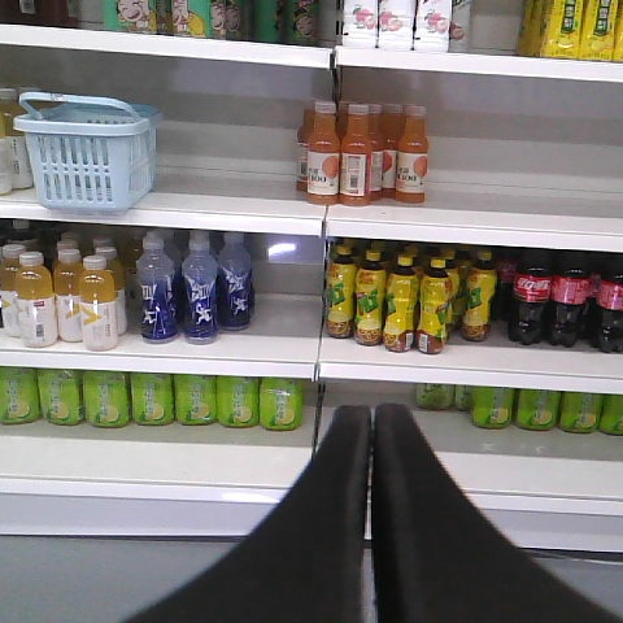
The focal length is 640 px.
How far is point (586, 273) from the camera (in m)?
1.22
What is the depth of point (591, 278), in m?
1.22
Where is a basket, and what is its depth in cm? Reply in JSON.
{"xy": [91, 146], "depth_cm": 107.5}
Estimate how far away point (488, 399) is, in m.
1.35
